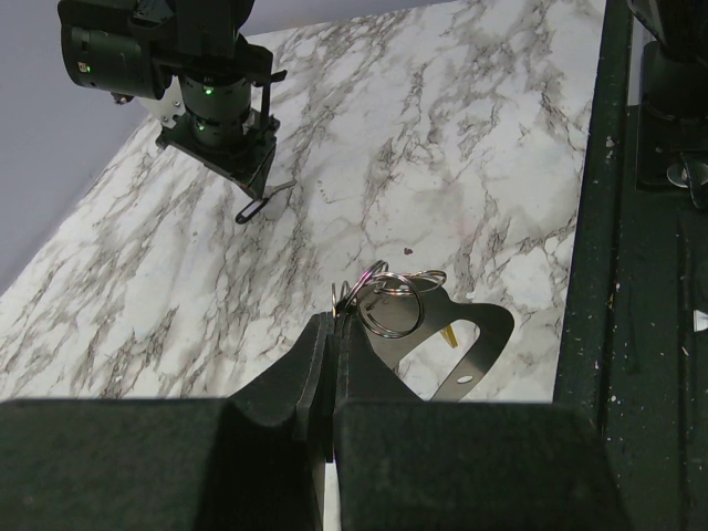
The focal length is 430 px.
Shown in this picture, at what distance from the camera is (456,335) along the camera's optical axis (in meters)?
0.35

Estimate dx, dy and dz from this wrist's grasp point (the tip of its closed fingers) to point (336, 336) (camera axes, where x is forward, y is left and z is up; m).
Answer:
(-0.021, -0.001, -0.001)

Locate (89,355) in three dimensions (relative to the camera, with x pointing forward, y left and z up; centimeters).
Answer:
(47.3, 29.6, -9.3)

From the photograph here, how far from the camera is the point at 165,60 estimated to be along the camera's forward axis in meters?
0.31

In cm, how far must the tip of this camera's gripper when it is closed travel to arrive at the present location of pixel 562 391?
22.3

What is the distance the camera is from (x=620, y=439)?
0.895ft

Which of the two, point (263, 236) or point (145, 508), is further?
point (263, 236)

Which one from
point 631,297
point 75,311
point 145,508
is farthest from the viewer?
point 75,311

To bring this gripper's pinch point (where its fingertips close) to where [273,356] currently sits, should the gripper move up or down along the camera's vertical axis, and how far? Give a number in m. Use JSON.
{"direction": "down", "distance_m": 0.059}

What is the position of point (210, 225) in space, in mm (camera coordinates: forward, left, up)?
(529, 179, 56)

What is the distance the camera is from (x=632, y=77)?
0.44 m

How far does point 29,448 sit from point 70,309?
600mm

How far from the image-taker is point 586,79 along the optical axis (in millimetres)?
457

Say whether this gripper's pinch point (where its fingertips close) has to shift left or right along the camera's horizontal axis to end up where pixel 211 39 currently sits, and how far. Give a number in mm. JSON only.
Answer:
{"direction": "left", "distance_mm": 89}

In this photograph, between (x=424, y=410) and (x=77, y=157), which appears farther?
(x=77, y=157)

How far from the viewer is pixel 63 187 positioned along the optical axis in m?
0.67

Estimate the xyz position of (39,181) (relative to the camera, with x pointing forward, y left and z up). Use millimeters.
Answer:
(639, 475, 133)

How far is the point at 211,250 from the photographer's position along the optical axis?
0.50 meters

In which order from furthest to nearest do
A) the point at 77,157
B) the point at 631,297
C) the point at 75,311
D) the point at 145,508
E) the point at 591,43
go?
the point at 77,157
the point at 75,311
the point at 591,43
the point at 631,297
the point at 145,508

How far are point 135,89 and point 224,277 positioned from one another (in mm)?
208

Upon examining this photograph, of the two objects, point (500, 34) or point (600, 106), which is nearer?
point (600, 106)

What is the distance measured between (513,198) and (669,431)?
221mm

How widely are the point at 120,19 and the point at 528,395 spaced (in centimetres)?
38.4

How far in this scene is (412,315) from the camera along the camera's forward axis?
6.52 inches

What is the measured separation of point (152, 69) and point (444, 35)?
0.43 metres

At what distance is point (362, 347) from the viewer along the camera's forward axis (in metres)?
0.11

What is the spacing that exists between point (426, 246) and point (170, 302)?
28.6 cm
